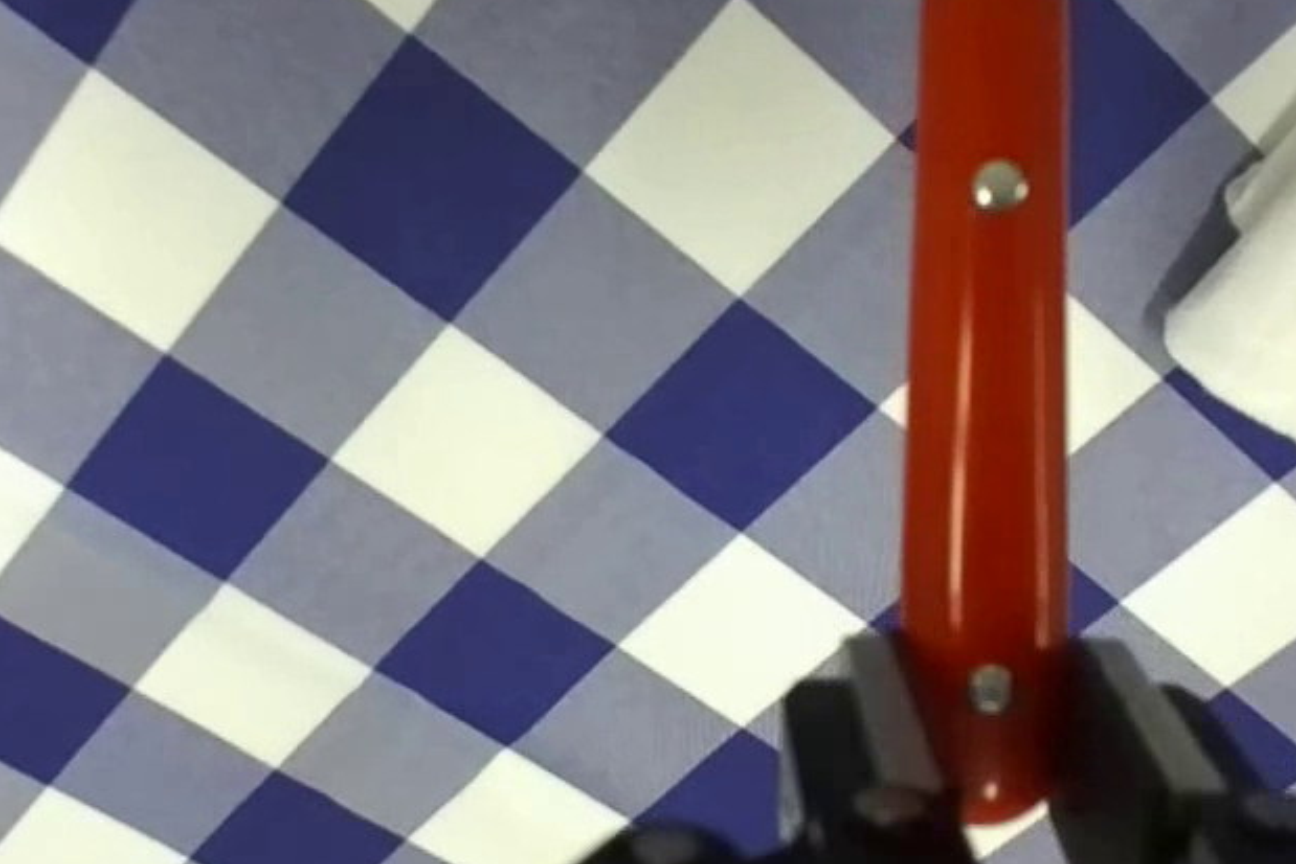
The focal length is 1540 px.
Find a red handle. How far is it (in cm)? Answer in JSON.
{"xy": [982, 411], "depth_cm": 16.0}
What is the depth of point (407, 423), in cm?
32.9
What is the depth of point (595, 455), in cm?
33.4
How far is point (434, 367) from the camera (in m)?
0.32
